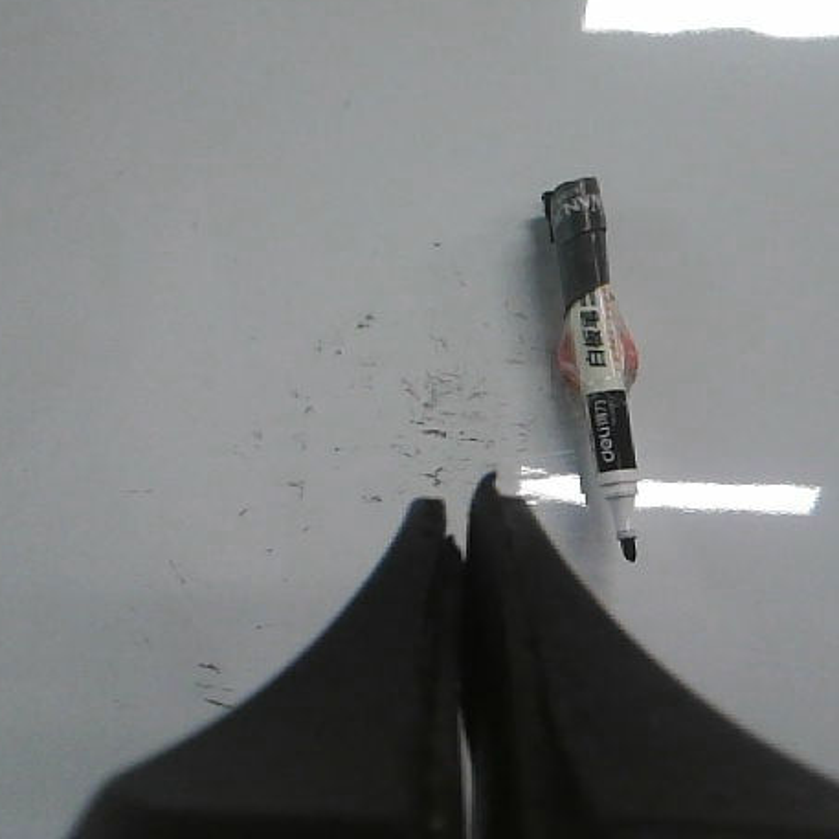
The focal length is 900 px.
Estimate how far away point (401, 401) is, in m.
0.338
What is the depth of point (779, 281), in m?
0.350
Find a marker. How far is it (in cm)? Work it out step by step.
Location: (595, 351)
Edge pixels: (558, 188), (633, 509)
Span in the image = sqrt((633 - 558)**2 + (509 - 188)**2) = 330 px
Real span ~ 11.9 cm
Distance = focal length * real span / span in the image = 900 * 11.9 / 330 = 32.5 cm
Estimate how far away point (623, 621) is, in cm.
32.5
